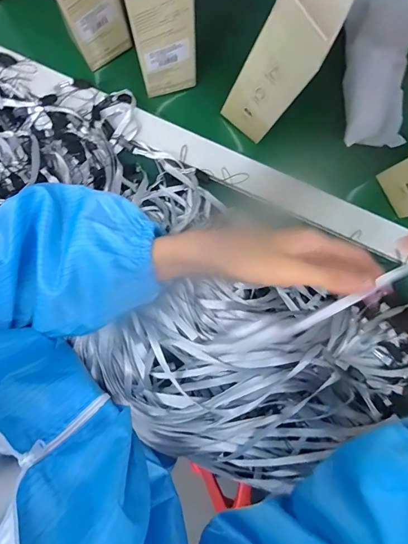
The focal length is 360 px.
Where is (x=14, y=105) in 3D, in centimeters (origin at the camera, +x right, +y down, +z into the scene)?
(-23.7, -20.8, 41.6)

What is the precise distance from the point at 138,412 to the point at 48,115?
36.6cm

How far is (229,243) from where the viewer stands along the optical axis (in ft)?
1.006

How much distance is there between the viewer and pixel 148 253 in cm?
31.2

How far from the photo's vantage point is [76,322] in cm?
33.6

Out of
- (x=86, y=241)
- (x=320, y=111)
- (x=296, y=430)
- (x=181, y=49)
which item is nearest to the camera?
(x=86, y=241)

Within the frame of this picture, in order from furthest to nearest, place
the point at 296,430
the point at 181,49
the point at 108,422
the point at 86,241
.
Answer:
the point at 296,430 > the point at 181,49 > the point at 108,422 > the point at 86,241

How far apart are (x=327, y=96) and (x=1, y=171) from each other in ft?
1.403

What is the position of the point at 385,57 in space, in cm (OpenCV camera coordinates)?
(20.3, -24.5, 42.7)

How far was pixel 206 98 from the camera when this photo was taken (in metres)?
0.497

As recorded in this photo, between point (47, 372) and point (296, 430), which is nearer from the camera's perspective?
point (47, 372)

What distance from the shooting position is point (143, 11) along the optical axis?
0.305 metres

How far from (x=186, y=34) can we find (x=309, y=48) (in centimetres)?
13.2

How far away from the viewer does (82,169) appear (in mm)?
406

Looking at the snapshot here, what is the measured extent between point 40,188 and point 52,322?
0.131 metres

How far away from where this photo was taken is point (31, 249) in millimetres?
326

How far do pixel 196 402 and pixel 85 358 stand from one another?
0.132 meters

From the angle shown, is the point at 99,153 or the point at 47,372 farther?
the point at 99,153

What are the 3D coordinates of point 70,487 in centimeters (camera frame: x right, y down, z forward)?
(-10.0, 15.9, 26.2)

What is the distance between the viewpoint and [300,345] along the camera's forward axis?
0.378m

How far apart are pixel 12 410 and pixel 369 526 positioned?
0.953 feet

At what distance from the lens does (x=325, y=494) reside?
31.7 cm
